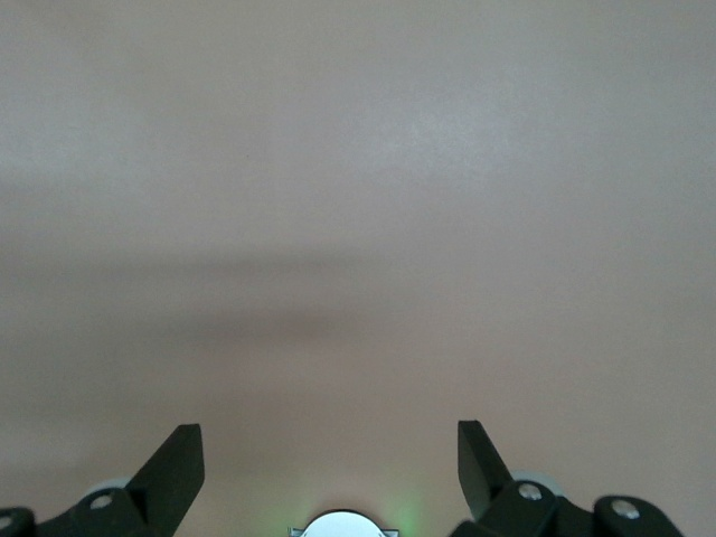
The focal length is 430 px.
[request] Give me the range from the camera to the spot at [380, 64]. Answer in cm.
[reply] 59 centimeters
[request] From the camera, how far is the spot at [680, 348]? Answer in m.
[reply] 0.65 meters
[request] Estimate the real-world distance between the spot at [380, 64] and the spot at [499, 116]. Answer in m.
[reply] 0.18 meters
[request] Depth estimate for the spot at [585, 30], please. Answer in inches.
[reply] 23 inches
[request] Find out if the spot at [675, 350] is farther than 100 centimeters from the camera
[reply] No
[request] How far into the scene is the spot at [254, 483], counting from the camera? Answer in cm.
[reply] 71 centimeters
